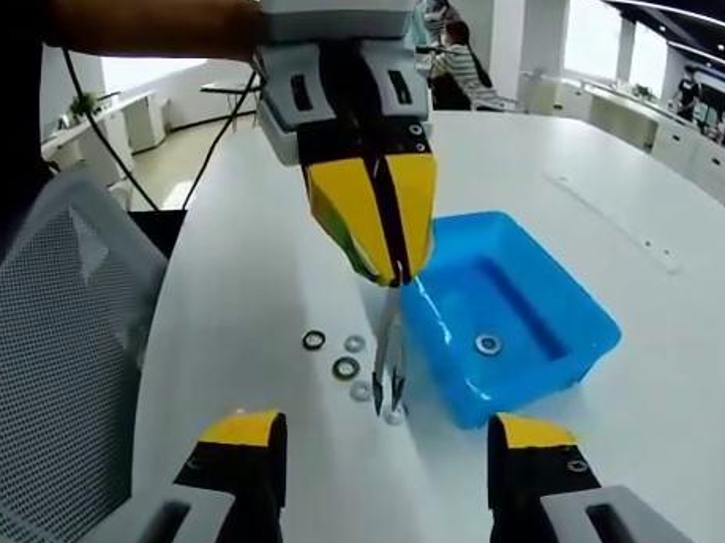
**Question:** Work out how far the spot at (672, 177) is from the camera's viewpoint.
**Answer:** It's roughly 0.573 metres from the lens.

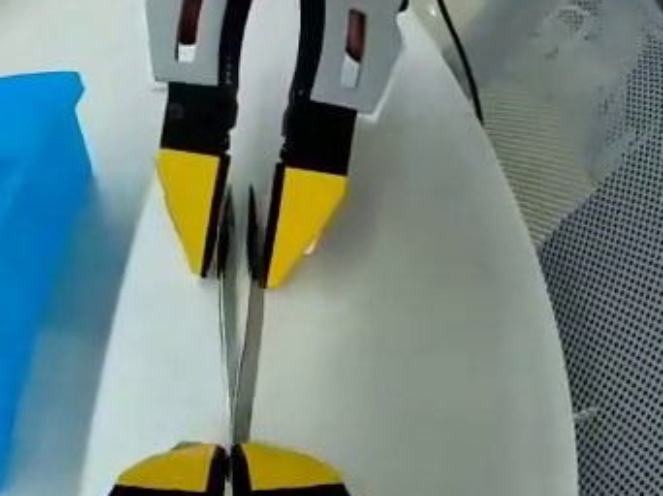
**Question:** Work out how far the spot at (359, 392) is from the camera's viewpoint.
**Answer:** It's roughly 0.140 metres from the lens.

